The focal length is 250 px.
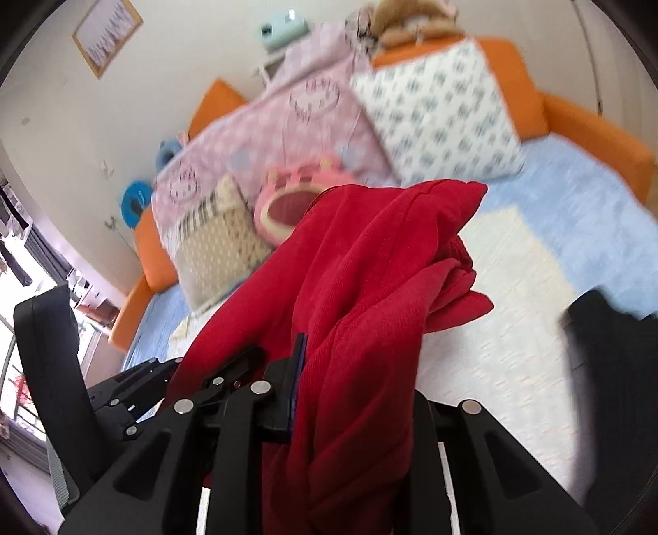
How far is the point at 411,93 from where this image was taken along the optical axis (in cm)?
48.5

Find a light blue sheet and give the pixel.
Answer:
(576,173)

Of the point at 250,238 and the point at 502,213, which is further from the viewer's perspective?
the point at 250,238

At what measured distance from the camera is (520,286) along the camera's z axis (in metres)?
0.359

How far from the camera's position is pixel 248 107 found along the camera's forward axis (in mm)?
715

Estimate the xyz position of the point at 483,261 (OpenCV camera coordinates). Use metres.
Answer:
(0.310, -0.025, 0.439)

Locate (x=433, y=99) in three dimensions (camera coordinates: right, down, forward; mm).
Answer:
(258, -428, 472)

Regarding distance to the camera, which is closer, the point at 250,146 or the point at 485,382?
the point at 485,382

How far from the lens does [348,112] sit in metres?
0.686

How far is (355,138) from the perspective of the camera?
2.401 feet

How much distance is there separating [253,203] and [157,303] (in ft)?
2.730

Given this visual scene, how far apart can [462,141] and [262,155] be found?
0.616 meters

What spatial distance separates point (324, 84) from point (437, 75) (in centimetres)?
36.8

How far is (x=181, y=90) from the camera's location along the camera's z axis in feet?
2.592

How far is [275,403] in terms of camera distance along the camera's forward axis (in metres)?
0.076

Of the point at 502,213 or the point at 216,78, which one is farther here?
the point at 216,78

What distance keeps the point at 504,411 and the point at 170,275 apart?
1.354m

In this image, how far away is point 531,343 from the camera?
0.289m
